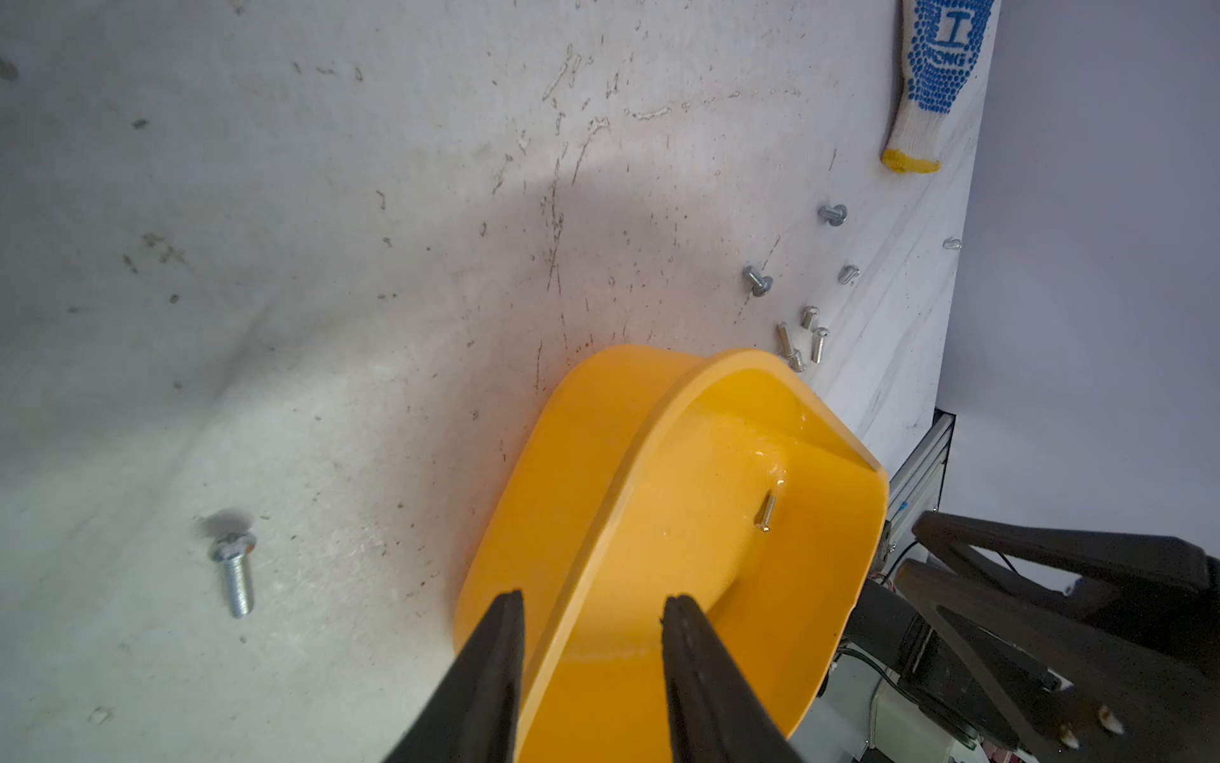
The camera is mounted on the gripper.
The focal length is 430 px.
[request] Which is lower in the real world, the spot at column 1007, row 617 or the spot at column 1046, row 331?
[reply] the spot at column 1046, row 331
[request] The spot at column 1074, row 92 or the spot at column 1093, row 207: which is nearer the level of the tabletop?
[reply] the spot at column 1074, row 92
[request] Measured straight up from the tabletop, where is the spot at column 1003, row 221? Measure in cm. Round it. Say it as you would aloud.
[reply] two centimetres
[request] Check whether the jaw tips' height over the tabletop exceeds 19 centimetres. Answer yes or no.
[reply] no
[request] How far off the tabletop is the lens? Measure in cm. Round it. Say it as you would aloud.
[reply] fourteen centimetres
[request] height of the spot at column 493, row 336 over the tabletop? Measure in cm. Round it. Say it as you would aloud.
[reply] zero centimetres
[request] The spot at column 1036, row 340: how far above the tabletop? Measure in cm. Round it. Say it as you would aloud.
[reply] seven centimetres
